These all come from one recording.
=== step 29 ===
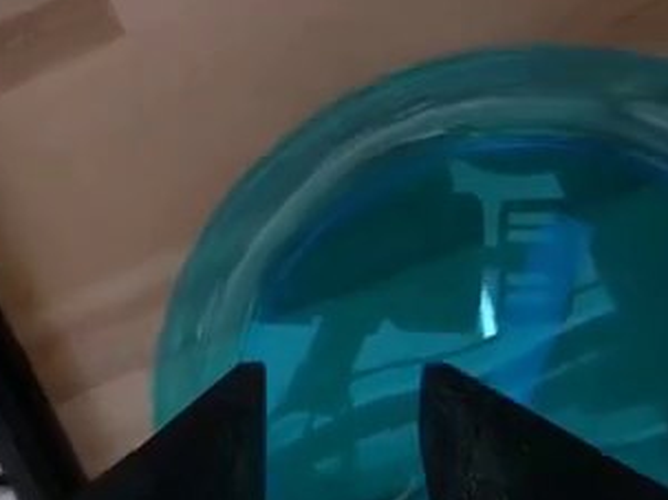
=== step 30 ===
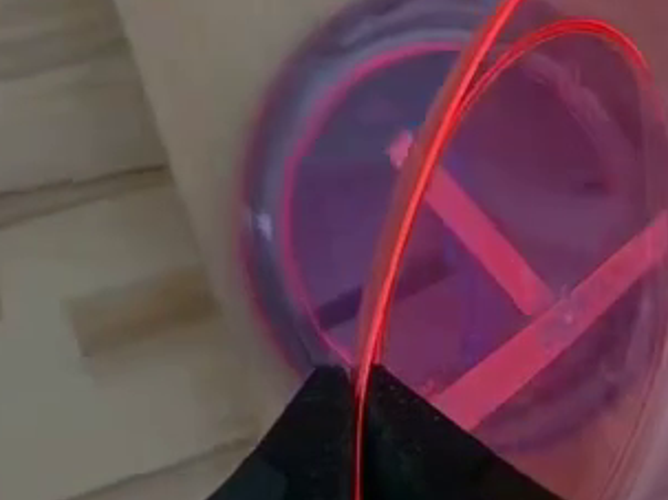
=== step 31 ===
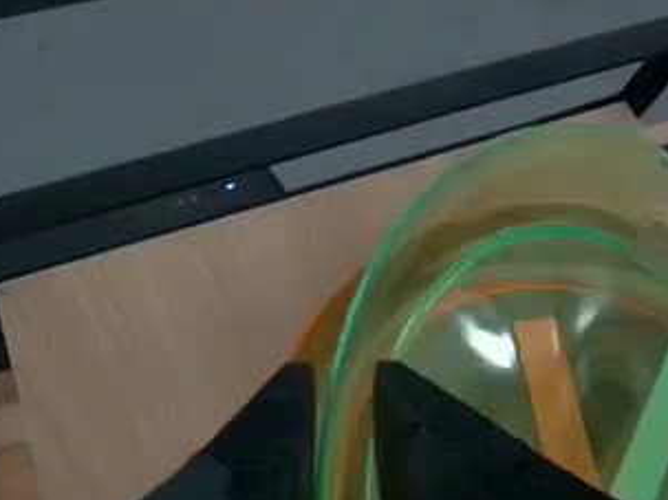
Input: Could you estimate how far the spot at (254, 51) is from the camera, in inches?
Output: 54.5
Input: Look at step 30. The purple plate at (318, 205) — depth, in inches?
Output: 8.9
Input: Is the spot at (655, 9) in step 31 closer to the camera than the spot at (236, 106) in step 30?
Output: no
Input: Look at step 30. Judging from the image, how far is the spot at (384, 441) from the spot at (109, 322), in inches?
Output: 11.5
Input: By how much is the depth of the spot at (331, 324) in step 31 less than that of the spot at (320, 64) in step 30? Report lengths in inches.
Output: 2.1
